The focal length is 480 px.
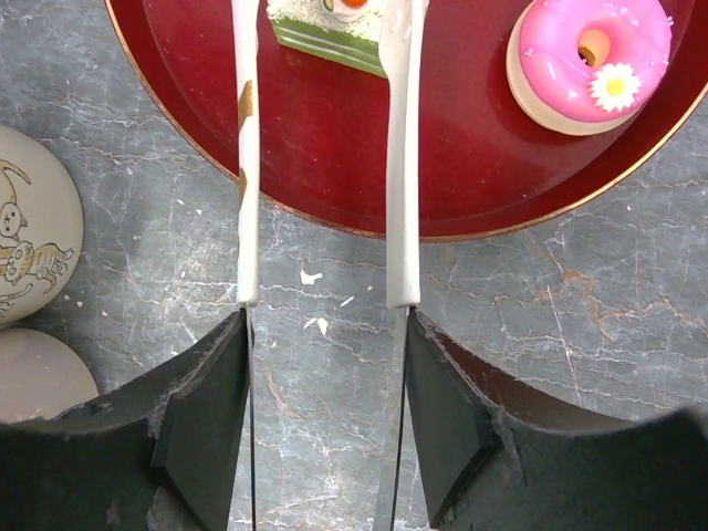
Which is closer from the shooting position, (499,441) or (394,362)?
(499,441)

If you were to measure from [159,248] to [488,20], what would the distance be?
200mm

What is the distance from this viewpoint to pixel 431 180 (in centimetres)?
24.0

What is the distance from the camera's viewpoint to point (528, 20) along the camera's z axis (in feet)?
0.706

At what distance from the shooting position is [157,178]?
0.237 metres

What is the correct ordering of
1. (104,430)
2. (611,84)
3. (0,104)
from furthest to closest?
(0,104)
(611,84)
(104,430)

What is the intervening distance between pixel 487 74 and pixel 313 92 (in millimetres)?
87

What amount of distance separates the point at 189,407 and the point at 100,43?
227 mm

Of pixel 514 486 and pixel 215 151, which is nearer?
pixel 514 486

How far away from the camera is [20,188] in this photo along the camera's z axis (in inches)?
7.37

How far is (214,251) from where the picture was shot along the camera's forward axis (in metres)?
0.240

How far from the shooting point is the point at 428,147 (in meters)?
0.240

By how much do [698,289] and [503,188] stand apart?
4.53 inches

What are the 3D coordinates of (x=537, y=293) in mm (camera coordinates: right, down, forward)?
(93, 15, 248)

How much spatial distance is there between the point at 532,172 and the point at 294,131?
0.394 feet

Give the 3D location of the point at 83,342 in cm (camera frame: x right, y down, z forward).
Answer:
(-13.9, 4.0, 23.8)

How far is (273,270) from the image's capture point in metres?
0.241

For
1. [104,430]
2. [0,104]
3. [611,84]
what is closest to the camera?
[104,430]

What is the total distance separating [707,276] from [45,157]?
1.099 feet

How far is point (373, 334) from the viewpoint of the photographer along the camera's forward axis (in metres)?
0.245

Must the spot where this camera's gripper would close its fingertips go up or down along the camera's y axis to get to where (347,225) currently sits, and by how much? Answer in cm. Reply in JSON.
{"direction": "up", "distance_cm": 3.5}

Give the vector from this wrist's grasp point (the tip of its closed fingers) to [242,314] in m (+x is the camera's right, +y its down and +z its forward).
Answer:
(-0.024, -0.003, -0.012)

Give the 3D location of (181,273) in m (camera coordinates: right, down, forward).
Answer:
(-0.088, 0.004, 0.239)

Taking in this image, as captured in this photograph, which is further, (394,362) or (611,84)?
(394,362)

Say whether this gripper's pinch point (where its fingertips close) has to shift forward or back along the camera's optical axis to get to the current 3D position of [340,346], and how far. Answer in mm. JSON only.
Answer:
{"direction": "forward", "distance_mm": 95}

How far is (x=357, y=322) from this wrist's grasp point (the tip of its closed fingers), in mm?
96

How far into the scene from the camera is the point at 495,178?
0.241 m
